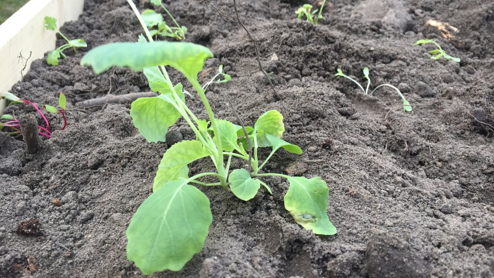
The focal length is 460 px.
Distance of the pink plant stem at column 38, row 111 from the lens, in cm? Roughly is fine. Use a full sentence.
The camera sees the pink plant stem at column 38, row 111 at a depth of 41 centimeters.
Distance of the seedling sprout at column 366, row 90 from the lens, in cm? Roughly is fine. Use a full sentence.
The camera sees the seedling sprout at column 366, row 90 at a depth of 46 centimeters.
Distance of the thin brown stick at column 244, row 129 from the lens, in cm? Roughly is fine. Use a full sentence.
The camera sees the thin brown stick at column 244, row 129 at a depth of 30 centimeters.
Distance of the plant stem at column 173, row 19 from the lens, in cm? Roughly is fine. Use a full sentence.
The camera sees the plant stem at column 173, row 19 at a depth of 55 centimeters.
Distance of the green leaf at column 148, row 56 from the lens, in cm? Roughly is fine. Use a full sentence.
The camera sees the green leaf at column 148, row 56 at a depth of 22 centimeters.
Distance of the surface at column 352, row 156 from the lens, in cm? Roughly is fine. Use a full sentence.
The camera sees the surface at column 352, row 156 at a depth of 36 centimeters.
